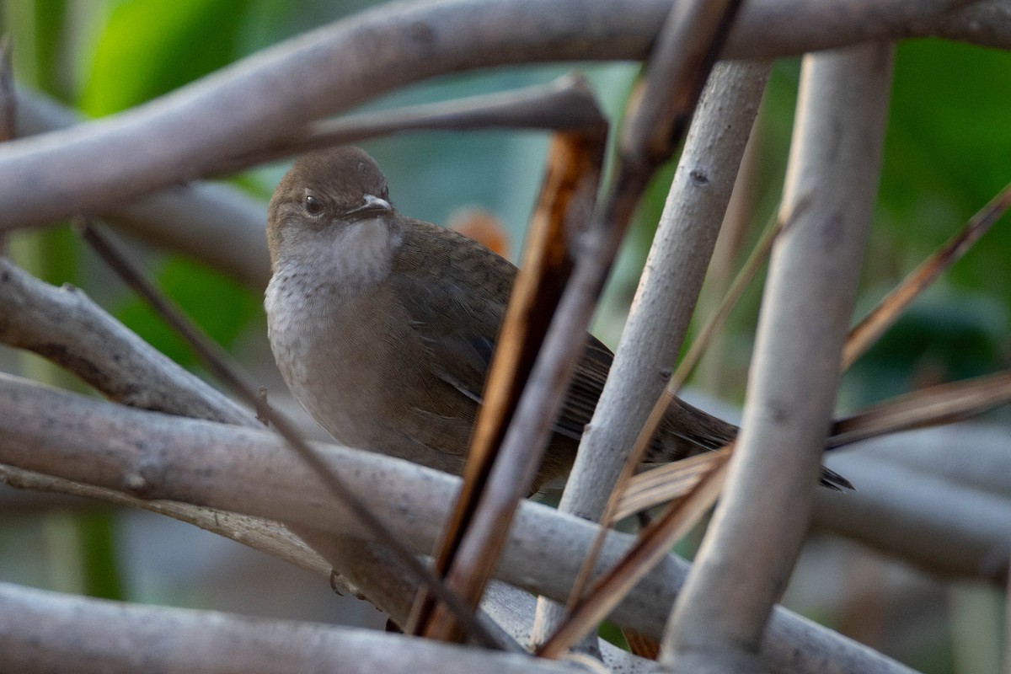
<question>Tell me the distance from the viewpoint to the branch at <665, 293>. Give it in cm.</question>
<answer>About 35.2 centimetres.</answer>
